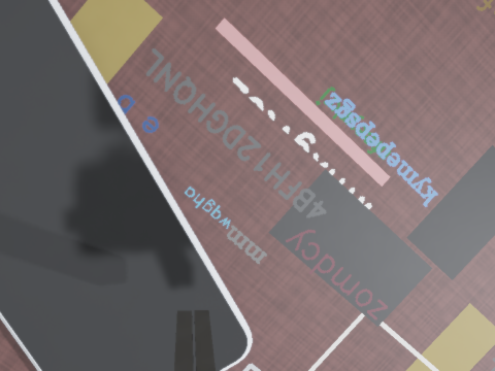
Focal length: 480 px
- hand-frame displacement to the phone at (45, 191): 4.9 centimeters to the left, then 4.0 centimeters up, then 1.3 centimeters forward.
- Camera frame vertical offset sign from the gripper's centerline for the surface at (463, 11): Up.
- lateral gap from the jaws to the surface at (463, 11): 9.7 centimeters to the right.
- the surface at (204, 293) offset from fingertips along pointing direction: 2.0 centimeters.
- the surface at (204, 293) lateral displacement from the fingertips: 0.4 centimeters to the right.
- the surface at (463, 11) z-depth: 17.1 centimeters.
